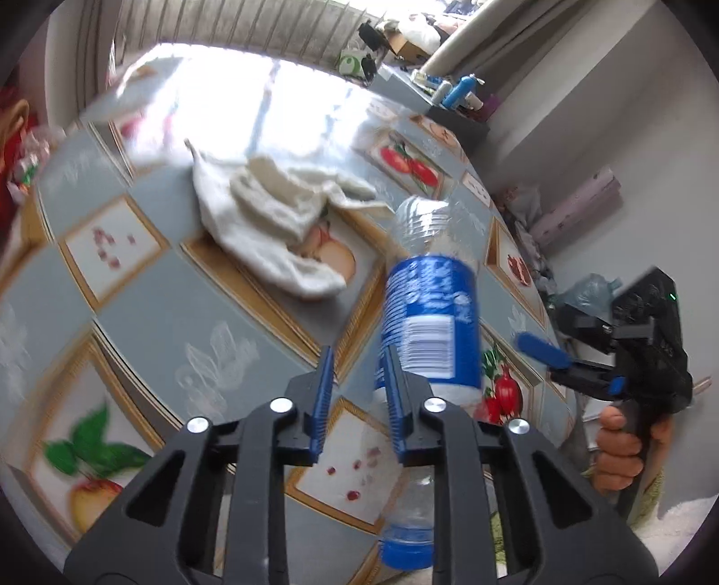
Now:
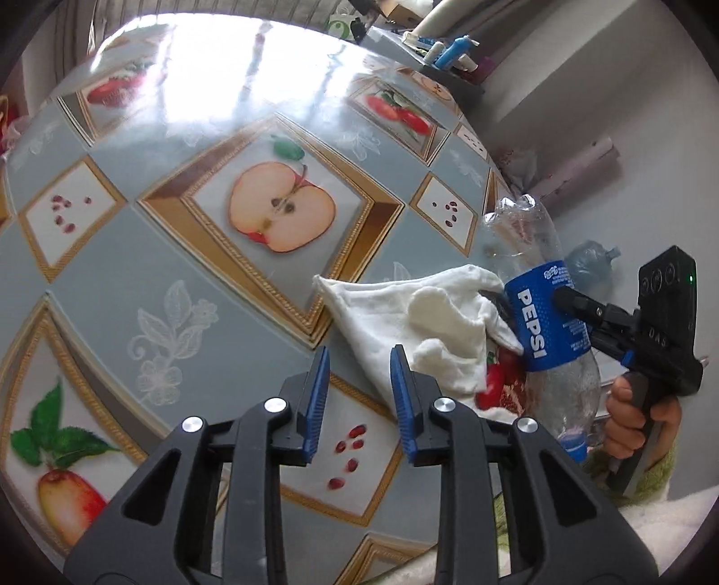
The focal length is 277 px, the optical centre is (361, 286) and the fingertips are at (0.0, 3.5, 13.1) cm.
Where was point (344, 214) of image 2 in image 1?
[363, 269]
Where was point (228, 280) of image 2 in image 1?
[266, 324]
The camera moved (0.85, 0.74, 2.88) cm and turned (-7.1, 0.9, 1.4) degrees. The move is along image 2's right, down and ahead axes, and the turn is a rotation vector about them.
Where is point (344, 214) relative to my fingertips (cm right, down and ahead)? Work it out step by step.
Same point in image 1: (363, 269)
Lens distortion: small
Corrected for the turn = (363, 269) rotated by (7.1, -0.9, -1.4) degrees = (358, 234)
Disparity in y = 234 - 214 = 20 px
Pixels from centre = 234 - 286 = -52 px
Depth = (focal length · move down - pixels from centre · move ahead) / disparity = (277 · 0.74 - (-52) · 2.88) / 20 = (204.98 - (-149.76)) / 20 = 354.74 / 20 = 17.7 cm
Right of the camera = (x - centre x) · depth / focal length = (344 - 361) · 17.7 / 277 = -1.1 cm
Down from the camera = (y - centre y) · depth / focal length = (214 - 286) · 17.7 / 277 = -4.6 cm
Offset = (right, down, depth) - fingertips = (-1.1, -4.6, 17.7) - (0.0, 3.5, 13.1) = (-1.1, -8.1, 4.6) cm
Between the fingers? no
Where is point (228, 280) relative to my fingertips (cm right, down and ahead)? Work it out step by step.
Same point in image 1: (266, 324)
Lens distortion: too large to triangulate
Estimated depth ≈ 12.7 cm
Right of the camera ≈ -6.6 cm
Down from the camera ≈ -0.3 cm
Offset = (right, down, depth) - fingertips = (-6.6, -0.3, 12.7) - (0.0, 3.5, 13.1) = (-6.6, -3.8, -0.4) cm
Between the fingers? no
